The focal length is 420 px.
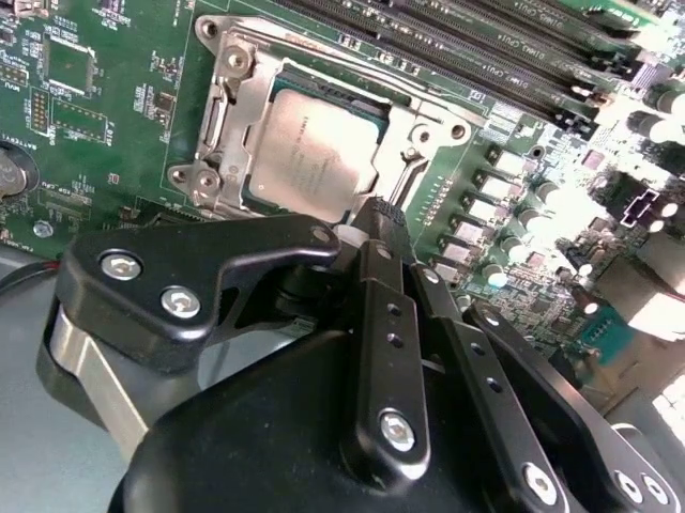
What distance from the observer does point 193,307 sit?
7.4 centimetres

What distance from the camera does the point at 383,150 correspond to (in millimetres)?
154

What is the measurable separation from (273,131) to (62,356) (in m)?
0.10

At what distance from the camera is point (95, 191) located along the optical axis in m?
0.17

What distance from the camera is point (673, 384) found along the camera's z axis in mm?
167

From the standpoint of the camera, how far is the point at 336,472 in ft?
0.20

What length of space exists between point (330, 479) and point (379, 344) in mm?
27

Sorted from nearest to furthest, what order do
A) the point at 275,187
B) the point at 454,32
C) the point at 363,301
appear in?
the point at 363,301, the point at 454,32, the point at 275,187

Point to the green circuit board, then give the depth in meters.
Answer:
[97,119], 0.159 meters

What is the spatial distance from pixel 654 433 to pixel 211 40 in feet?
0.73

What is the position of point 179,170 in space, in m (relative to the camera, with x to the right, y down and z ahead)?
(-0.064, -0.033, 0.167)

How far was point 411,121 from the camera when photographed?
14.9 cm

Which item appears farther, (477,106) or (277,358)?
(477,106)

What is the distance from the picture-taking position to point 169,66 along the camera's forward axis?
14.9 centimetres

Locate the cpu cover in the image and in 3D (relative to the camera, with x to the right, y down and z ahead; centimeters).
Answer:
(412, 140), at (2.6, -4.1, 15.2)

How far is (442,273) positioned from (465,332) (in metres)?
0.08

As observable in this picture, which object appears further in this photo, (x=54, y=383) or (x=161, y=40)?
(x=161, y=40)

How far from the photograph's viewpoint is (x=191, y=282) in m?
0.08

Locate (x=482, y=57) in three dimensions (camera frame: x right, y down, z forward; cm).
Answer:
(4.7, -6.6, 14.1)
